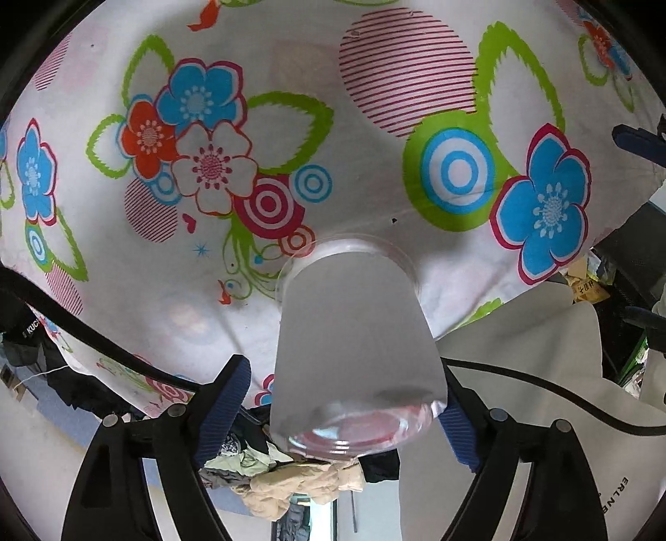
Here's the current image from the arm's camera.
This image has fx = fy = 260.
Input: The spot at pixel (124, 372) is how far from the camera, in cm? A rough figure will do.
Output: about 20 centimetres
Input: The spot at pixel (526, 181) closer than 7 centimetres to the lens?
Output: no
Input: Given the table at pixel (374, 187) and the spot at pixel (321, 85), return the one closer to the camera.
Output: the spot at pixel (321, 85)
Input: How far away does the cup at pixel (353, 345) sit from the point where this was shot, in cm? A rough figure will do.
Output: about 8 centimetres
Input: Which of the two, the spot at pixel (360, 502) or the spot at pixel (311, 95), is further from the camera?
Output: the spot at pixel (360, 502)
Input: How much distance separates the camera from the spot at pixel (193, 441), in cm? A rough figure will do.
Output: about 6 centimetres
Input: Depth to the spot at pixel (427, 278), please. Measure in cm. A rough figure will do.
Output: about 13 centimetres
